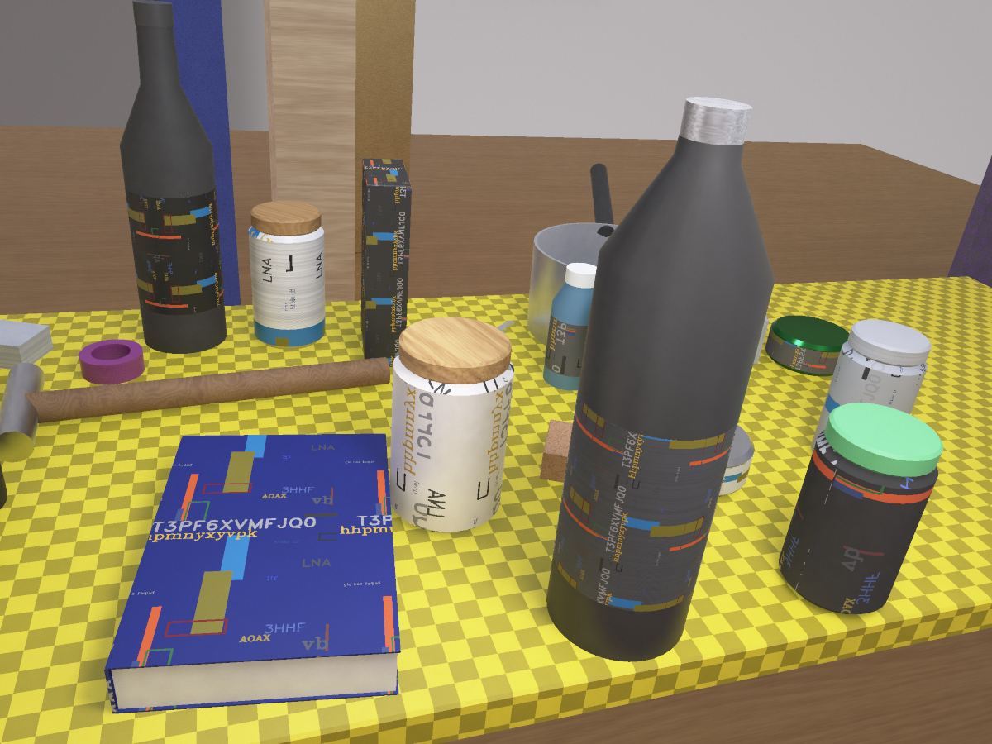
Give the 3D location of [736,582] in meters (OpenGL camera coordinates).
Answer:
(0.162, -0.142, -0.551)

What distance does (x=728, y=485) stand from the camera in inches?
24.78

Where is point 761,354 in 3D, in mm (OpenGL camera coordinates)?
(287, 19, -880)

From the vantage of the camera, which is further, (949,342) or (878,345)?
(949,342)

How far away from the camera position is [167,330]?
0.757 metres

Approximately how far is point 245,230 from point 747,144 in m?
3.883

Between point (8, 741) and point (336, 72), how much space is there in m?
1.570

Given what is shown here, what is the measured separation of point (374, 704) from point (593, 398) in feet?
0.664

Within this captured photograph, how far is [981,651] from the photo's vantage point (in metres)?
1.541

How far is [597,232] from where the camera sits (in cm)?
93.3

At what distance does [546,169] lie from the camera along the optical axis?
459.1 centimetres

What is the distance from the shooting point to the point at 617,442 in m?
0.419

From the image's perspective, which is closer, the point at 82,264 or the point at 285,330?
the point at 285,330

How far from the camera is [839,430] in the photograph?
49.5cm

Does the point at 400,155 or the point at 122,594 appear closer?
the point at 122,594

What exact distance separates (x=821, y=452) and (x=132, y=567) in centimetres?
43.8

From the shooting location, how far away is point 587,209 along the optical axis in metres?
3.954

